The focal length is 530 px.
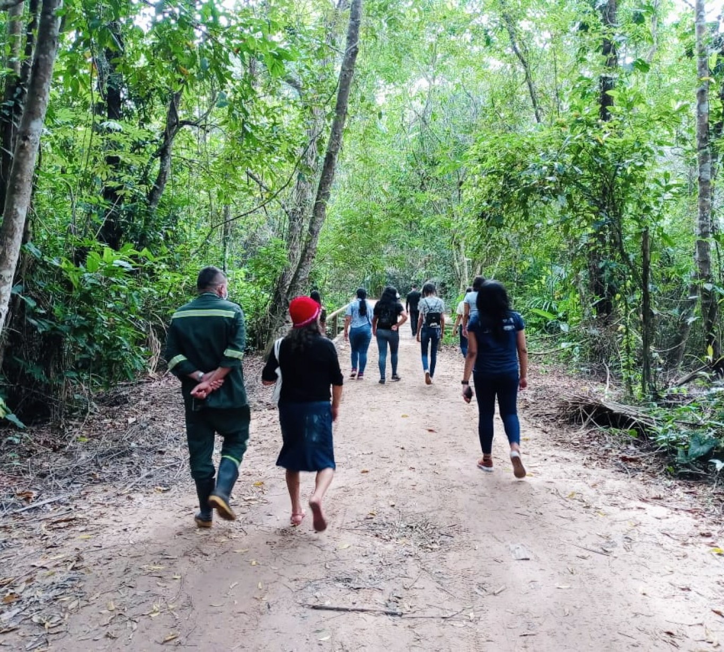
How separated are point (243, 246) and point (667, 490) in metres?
13.1

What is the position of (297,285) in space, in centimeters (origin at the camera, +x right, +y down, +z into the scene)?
(-131, -82, 1059)

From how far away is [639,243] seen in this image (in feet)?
24.0

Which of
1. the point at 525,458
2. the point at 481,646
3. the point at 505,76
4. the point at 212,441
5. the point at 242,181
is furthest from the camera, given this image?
the point at 505,76

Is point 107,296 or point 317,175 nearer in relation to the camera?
point 107,296

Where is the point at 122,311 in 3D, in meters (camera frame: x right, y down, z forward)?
(-3.02, -0.19, 6.65)

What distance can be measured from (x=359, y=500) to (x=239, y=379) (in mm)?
1587

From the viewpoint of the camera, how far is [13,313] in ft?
19.0

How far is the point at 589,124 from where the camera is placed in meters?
6.54

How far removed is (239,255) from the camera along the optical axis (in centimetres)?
1478

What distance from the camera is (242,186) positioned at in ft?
32.6

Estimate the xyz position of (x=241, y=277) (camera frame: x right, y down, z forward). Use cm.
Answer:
(-282, -113, 1238)

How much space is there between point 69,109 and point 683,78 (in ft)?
53.2

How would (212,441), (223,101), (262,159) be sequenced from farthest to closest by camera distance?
(262,159), (223,101), (212,441)

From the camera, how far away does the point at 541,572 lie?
347cm

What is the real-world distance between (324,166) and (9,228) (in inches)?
259

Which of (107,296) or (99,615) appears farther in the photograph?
(107,296)

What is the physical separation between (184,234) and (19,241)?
7.03 meters

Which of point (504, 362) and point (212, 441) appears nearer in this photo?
point (212, 441)

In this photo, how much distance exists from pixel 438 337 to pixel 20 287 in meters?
6.50

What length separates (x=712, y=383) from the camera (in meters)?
6.65

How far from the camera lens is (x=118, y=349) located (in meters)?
6.70

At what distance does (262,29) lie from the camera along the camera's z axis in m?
4.90
